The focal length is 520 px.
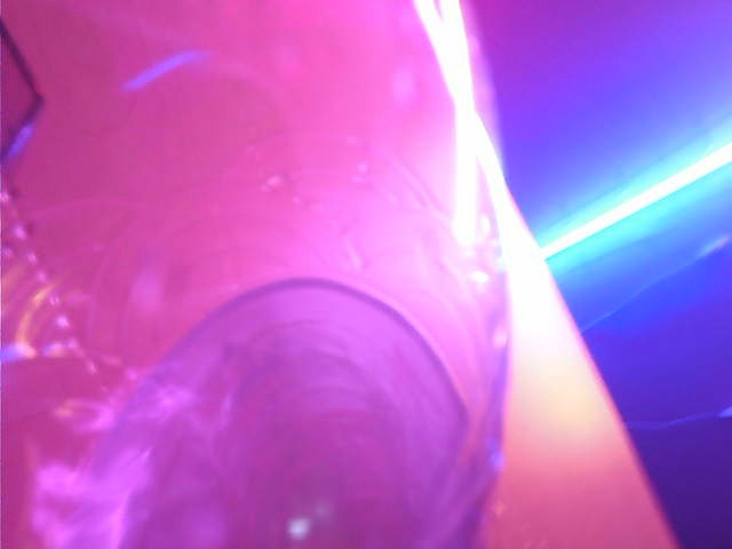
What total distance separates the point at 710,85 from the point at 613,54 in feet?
0.875

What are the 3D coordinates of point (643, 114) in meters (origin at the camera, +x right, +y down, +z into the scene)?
(0.778, -0.454, 1.502)

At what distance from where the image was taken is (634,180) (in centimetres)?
159.3

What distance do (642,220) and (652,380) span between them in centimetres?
50.7

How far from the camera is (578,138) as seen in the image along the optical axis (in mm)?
1623

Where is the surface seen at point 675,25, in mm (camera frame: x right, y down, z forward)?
(798, -652, 1372)

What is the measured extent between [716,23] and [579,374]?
1.295m

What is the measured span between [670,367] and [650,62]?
90.7 centimetres

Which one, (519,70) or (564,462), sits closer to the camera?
(564,462)

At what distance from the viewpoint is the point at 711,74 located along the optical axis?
136.3 cm

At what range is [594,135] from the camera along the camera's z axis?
1594 millimetres

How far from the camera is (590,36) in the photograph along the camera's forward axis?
1.501m

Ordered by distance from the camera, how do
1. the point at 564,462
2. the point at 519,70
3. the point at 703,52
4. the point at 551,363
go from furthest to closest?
1. the point at 519,70
2. the point at 703,52
3. the point at 551,363
4. the point at 564,462

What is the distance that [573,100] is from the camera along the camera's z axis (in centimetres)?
158.8

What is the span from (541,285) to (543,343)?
2.89 inches

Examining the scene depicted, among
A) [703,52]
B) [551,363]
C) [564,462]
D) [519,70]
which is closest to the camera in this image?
[564,462]

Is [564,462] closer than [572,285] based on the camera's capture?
Yes

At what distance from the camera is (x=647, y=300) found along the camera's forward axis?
1653 mm

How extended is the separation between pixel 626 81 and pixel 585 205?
39.0 cm

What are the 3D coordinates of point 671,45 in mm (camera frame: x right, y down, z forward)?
(800, -609, 1394)

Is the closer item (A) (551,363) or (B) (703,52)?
(A) (551,363)

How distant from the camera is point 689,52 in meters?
1.376

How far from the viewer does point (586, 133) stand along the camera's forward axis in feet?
5.262
